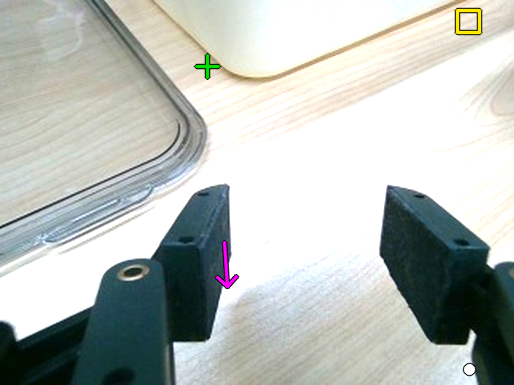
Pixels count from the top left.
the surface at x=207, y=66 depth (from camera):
20.1 cm
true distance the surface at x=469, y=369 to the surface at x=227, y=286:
8.0 cm
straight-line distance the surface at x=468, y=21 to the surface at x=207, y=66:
17.4 cm
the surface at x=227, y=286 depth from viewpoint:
12.1 cm
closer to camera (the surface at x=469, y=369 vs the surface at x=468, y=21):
The surface at x=469, y=369
